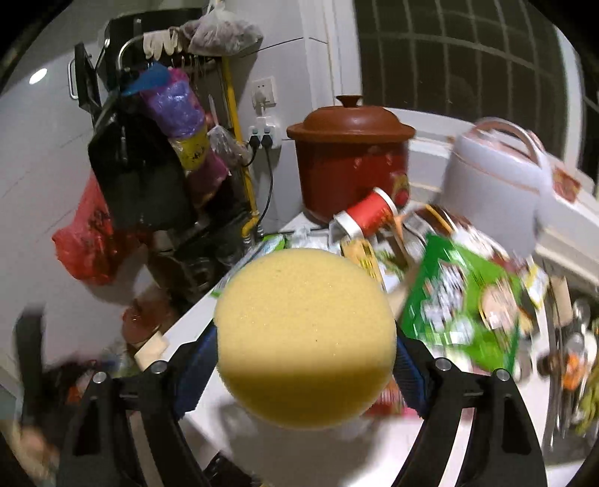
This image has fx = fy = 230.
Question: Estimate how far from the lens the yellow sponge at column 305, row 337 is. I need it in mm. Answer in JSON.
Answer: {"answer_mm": 84}

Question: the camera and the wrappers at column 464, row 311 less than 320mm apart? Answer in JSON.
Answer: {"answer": true}

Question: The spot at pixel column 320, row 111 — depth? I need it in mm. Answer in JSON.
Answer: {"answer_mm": 334}

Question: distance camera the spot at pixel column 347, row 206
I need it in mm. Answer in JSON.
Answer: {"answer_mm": 369}

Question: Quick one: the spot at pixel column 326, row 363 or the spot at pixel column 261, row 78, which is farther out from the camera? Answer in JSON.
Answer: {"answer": "spot at pixel column 261, row 78"}

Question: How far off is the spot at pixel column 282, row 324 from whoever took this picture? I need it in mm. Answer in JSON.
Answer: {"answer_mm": 87}

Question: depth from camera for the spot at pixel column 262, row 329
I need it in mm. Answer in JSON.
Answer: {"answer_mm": 87}

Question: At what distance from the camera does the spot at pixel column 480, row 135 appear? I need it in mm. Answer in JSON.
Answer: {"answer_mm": 221}

